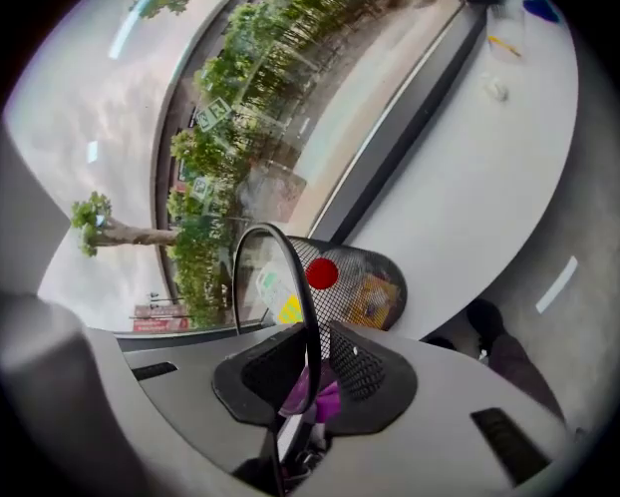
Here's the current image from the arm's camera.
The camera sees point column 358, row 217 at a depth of 0.347 meters.
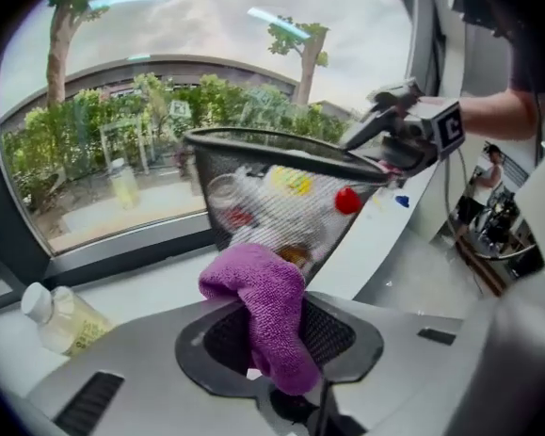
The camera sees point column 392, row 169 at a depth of 0.171 meters.
